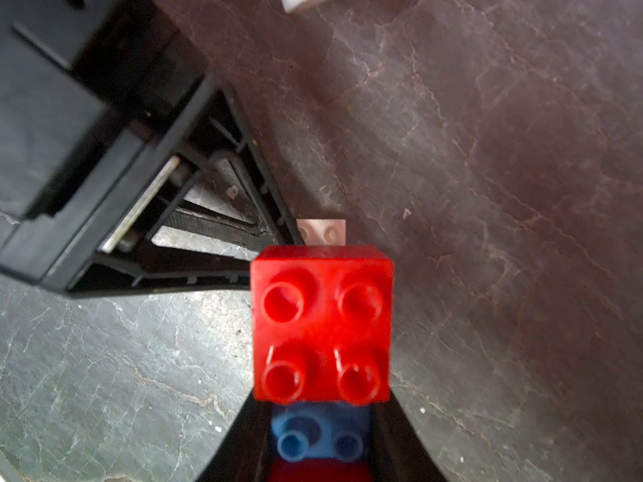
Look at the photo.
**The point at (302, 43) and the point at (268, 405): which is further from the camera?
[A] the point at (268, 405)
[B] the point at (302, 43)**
B

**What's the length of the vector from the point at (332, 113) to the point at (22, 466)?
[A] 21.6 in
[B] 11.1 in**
B

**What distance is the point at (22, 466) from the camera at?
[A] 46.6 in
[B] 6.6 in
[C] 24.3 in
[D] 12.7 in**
B

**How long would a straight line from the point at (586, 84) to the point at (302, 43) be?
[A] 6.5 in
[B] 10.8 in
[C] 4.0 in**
A

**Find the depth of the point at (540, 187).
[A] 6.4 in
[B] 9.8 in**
A

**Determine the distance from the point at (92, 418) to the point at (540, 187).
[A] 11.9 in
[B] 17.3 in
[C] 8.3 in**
A

